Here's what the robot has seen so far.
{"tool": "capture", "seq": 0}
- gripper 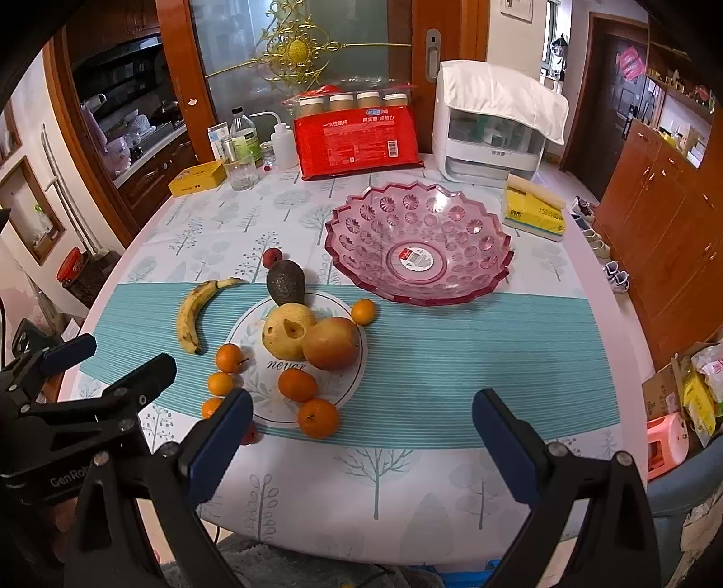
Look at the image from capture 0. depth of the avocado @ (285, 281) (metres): 0.366
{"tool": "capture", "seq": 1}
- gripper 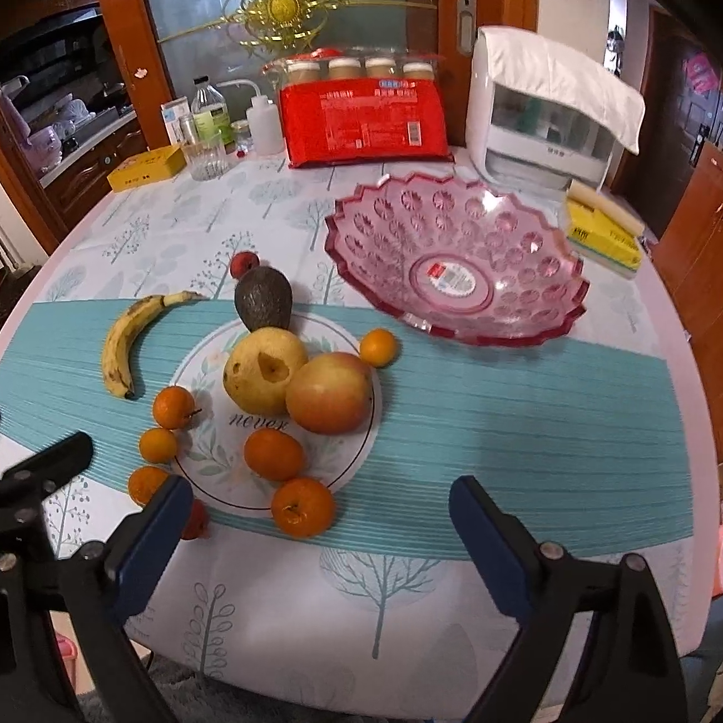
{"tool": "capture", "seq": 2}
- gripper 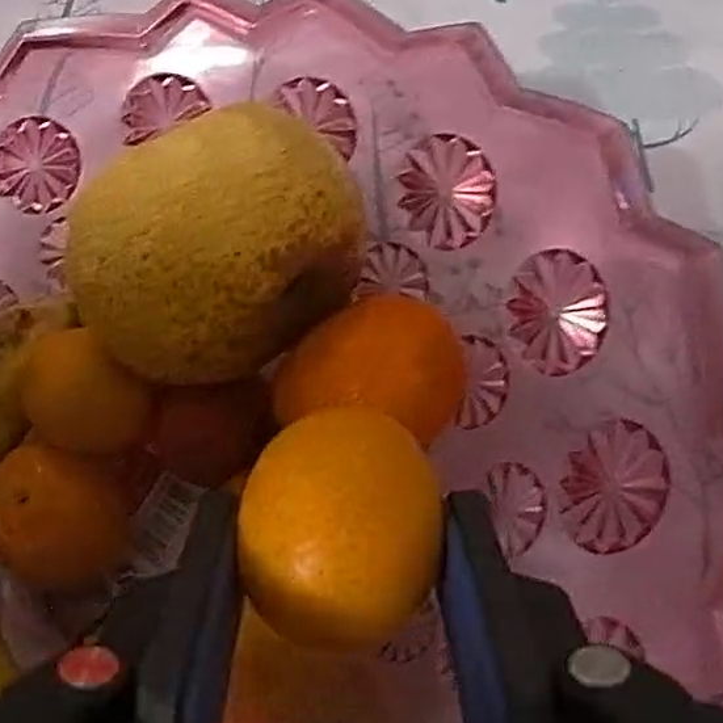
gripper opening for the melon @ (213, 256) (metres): 0.067
